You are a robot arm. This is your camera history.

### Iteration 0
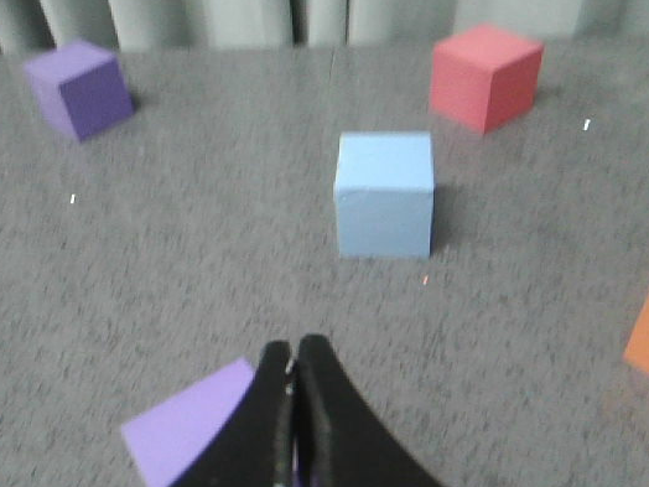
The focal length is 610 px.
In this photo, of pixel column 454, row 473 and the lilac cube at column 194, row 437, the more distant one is pixel column 454, row 473.
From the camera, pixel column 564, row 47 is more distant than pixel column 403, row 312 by 0.225 meters.
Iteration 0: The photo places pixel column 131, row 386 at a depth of 0.347 meters.

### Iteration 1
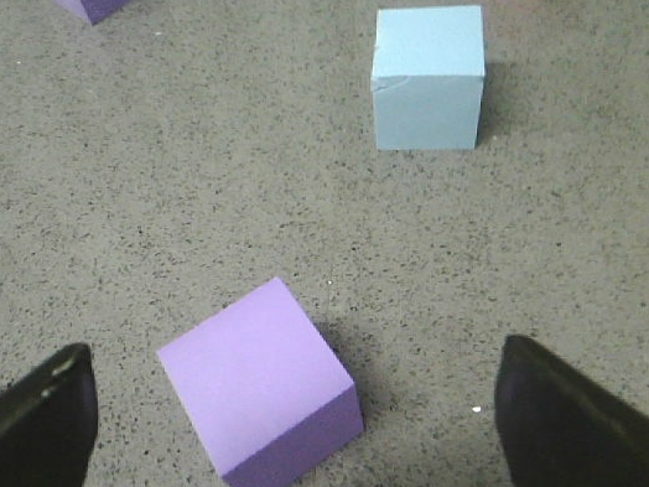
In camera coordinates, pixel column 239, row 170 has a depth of 0.385 meters.
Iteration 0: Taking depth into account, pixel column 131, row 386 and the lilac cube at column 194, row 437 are 0.105 meters apart.

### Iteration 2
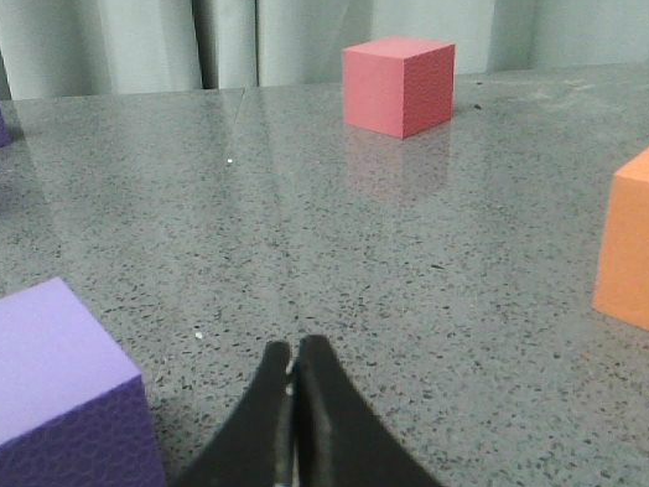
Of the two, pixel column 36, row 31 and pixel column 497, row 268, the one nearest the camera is pixel column 497, row 268.
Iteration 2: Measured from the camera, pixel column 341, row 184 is 0.388 meters away.
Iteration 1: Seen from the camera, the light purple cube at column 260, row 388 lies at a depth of 0.244 meters.
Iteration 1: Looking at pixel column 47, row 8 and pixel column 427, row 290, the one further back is pixel column 47, row 8.
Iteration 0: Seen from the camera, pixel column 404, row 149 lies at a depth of 0.398 meters.
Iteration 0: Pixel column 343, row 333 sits 0.367 meters from the camera.
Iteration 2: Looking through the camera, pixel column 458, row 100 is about 0.534 meters away.
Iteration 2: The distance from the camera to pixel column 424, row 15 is 0.598 meters.
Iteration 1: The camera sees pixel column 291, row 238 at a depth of 0.352 meters.
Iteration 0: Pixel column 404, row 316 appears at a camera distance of 0.374 meters.
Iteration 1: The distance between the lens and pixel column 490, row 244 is 0.337 meters.
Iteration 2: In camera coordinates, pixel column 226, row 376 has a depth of 0.235 meters.
